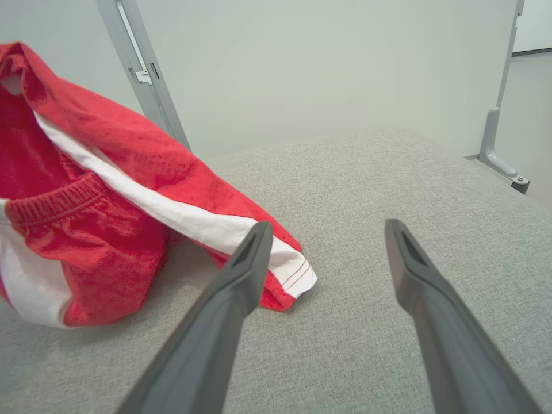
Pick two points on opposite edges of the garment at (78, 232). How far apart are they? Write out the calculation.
Physical span ≈ 15.5 cm
Edges: (17, 311), (161, 129)
Apparent span = sqrt((161 - 17)^2 + (311 - 129)^2) = 232 px
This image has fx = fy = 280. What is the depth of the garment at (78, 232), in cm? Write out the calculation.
Distance = focal length * physical span / apparent span = 280 * 15.5 / 232 = 18.7 cm
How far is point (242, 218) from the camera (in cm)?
22.2
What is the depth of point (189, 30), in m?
0.65
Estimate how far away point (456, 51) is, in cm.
81.2
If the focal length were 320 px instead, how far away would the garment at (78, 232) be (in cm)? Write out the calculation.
Distance = focal length * physical span / apparent span = 320 * 15.5 / 232 = 21.4 cm
